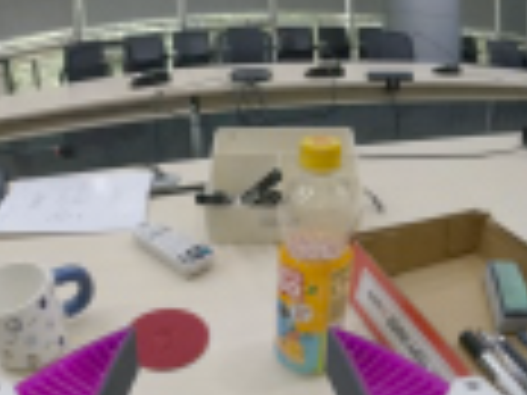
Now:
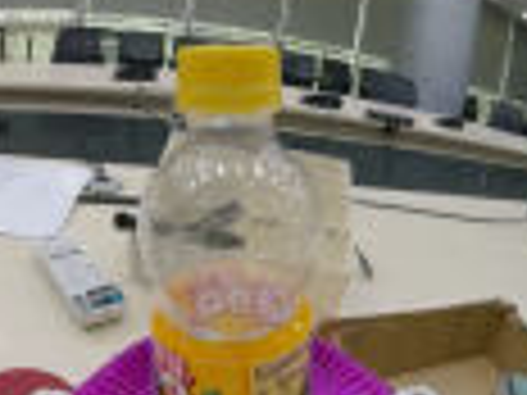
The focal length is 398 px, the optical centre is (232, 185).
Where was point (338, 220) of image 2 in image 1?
[349, 171]
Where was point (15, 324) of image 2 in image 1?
[138, 286]
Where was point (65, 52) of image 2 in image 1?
[76, 70]
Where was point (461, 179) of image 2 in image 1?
[467, 120]
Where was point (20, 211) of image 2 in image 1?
[107, 212]
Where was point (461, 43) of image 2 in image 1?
out of view
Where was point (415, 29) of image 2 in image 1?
out of view
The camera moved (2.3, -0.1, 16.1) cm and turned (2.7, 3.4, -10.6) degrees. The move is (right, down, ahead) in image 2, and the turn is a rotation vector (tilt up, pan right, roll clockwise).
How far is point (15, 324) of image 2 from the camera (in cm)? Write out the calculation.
In image 1: (138, 286)
Lens distortion: too large to triangulate
Depth ≈ 29.2 cm
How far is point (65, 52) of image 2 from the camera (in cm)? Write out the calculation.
In image 1: (76, 70)
Lens distortion: too large to triangulate
Depth ≈ 388.0 cm
